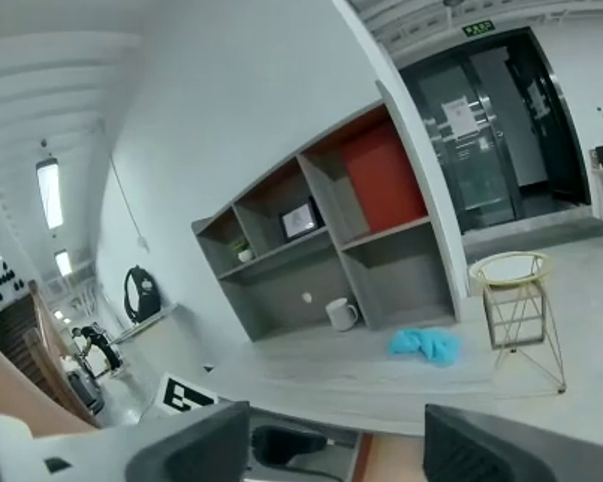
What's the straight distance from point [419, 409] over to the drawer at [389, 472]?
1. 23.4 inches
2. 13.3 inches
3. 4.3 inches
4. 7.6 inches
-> 4
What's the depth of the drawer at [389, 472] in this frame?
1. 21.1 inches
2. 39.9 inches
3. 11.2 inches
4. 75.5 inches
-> 3
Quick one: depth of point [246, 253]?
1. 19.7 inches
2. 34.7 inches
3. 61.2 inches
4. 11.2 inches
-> 2
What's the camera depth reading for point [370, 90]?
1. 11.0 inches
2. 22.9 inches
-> 2
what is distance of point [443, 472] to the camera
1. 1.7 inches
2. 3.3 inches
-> 1
